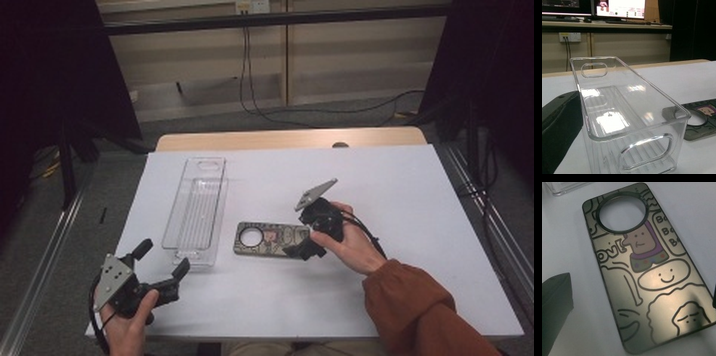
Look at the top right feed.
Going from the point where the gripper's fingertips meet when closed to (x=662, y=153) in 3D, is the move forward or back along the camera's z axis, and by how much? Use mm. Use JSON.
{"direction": "forward", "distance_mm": 46}

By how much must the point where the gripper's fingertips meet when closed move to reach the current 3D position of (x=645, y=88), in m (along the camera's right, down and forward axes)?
(0.008, -0.005, 0.123)

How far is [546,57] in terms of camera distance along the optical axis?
1.361 metres

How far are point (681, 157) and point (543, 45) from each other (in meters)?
1.420

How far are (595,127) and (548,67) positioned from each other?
132.9 centimetres

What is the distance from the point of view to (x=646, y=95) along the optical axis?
0.235 metres

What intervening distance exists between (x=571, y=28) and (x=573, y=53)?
16.73 inches

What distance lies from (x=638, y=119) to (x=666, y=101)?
0.093 metres

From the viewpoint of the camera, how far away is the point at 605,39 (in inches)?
61.74

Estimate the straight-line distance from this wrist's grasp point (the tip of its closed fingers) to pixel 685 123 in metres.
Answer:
0.063

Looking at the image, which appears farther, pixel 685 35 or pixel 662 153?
pixel 685 35

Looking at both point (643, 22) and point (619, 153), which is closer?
point (619, 153)

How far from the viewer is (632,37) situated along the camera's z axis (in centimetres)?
169.3

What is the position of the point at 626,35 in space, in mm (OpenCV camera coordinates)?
(-23, -536, 1653)

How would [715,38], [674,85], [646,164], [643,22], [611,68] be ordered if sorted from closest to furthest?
[646,164] → [611,68] → [674,85] → [715,38] → [643,22]

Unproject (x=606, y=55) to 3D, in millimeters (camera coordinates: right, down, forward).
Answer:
(-230, -324, 1632)

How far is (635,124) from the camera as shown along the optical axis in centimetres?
25.7

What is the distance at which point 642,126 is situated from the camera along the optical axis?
0.824 feet

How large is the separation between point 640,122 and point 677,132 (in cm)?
11.2

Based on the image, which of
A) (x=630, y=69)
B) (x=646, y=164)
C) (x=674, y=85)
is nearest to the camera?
(x=646, y=164)

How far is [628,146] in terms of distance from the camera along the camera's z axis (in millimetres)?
133

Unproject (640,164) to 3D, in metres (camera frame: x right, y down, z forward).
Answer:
(0.012, 0.075, 0.152)

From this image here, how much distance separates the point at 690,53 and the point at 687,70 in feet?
3.913

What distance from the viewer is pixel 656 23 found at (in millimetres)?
2110

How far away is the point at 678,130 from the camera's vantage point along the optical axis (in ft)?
0.496

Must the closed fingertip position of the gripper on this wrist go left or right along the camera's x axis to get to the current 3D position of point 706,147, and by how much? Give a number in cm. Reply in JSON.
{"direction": "right", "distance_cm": 9.1}

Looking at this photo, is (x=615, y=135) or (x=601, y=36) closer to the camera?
(x=615, y=135)
